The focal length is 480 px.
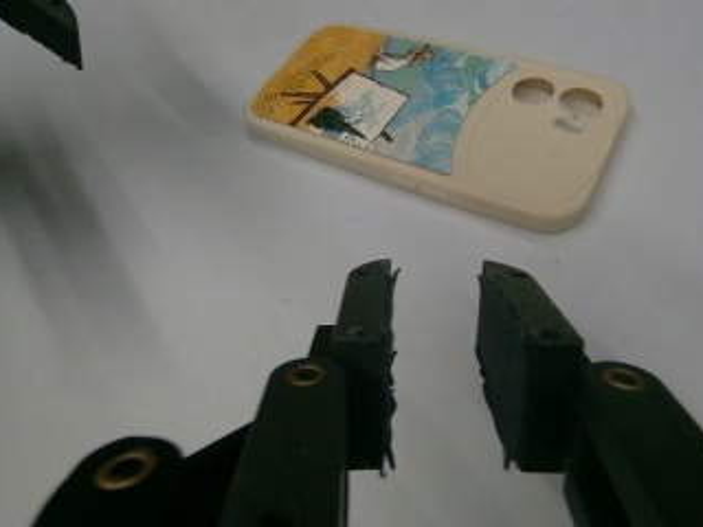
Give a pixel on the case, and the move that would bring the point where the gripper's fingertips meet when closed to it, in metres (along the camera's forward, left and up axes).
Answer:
[440, 121], offset (0.095, -0.021, 0.068)

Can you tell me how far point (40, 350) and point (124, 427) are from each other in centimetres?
6.0

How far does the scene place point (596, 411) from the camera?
0.213 ft

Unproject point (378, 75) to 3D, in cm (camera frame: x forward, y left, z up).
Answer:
(22.7, -1.4, 9.0)

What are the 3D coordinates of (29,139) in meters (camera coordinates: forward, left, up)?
(0.290, 0.185, 0.072)

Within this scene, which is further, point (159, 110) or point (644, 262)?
point (159, 110)

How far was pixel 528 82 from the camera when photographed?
207mm

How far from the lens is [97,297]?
0.218 meters

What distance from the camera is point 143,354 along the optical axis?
0.197 m

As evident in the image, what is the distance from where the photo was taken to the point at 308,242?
20.4 cm

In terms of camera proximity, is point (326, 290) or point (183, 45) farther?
point (183, 45)

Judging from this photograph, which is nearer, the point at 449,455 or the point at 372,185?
the point at 449,455

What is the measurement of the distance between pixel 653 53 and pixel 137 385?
0.266 m

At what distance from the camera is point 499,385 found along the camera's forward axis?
91 mm

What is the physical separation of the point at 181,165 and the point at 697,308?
232mm

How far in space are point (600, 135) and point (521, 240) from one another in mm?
55

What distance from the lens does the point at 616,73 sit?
0.209 metres

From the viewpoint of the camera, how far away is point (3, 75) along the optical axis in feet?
1.092
